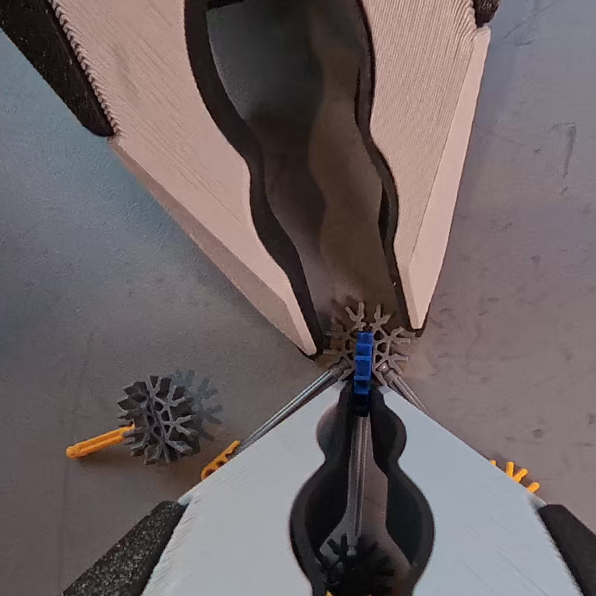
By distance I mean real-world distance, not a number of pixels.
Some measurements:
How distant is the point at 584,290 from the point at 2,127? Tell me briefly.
About 16.6 cm, straight-line.
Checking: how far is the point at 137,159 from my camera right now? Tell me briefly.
Close to 12.6 cm.
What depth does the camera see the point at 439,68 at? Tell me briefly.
The camera is 11.6 cm from the point at 439,68.
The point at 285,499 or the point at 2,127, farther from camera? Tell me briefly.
The more distant is the point at 2,127.
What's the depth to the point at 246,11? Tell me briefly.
The point at 246,11 sits about 18.7 cm away.
